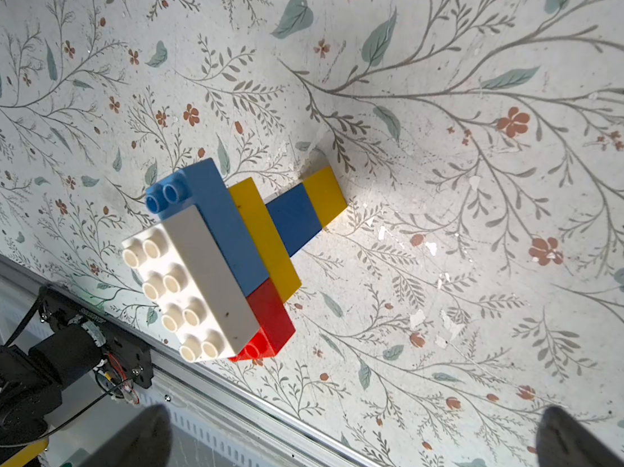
Which direction of camera yaw, left or right, would bring the white lego brick near x=176, y=259 closer to the middle of the image?
a: left
b: right

a

If this photo were flipped vertically, would the blue building block near x=292, y=212 appear on the right or left side of the gripper?
a: left
b: right

a

Is the blue building block near x=292, y=212 the wrong answer to 'which is more to the right in this image, the blue building block near x=292, y=212 or the white lego brick near x=176, y=259?'
a: no
b: yes

a

